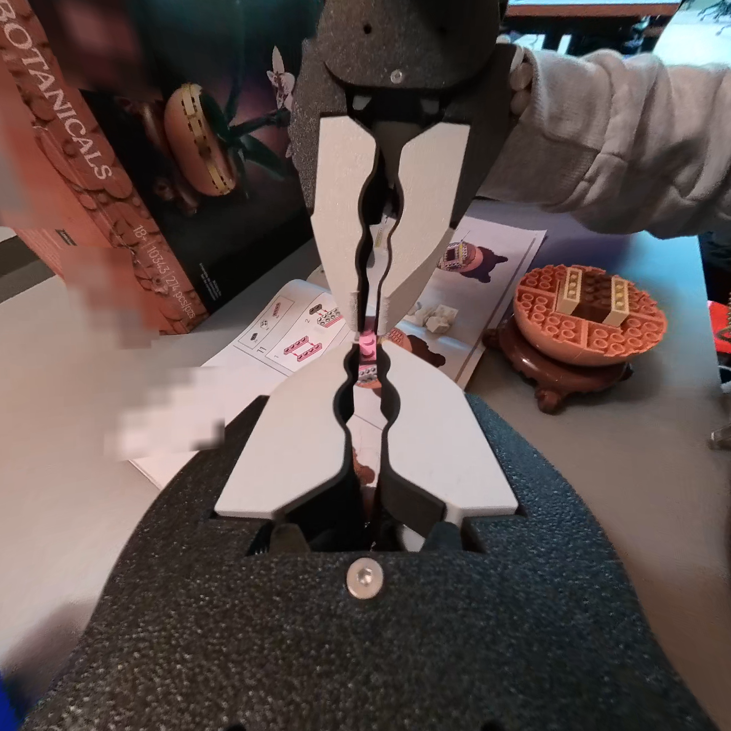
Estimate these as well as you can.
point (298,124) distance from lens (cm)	13.5
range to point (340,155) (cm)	13.3
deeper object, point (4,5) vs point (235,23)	point (235,23)
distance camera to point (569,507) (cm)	6.4
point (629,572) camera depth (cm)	14.5
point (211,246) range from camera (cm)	24.5
